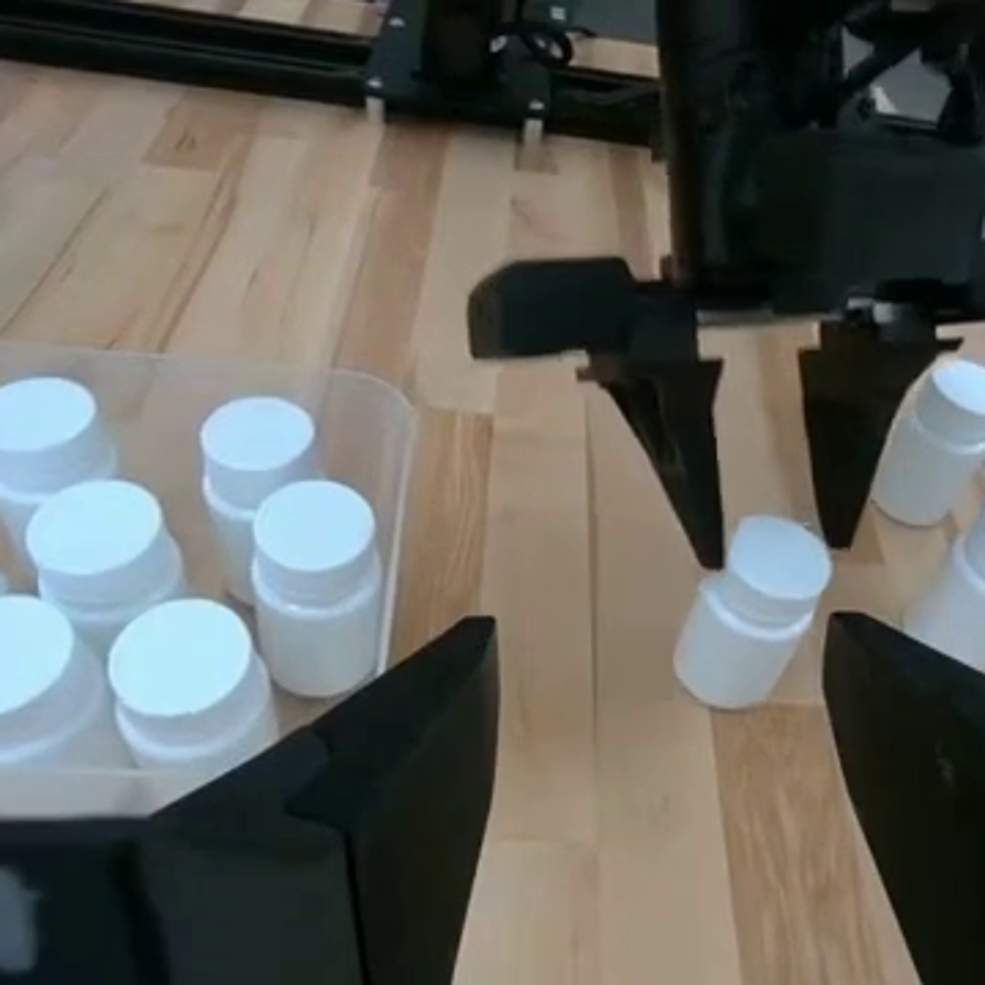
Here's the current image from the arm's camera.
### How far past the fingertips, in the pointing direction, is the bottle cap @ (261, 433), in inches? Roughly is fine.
7

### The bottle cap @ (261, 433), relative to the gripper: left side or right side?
left

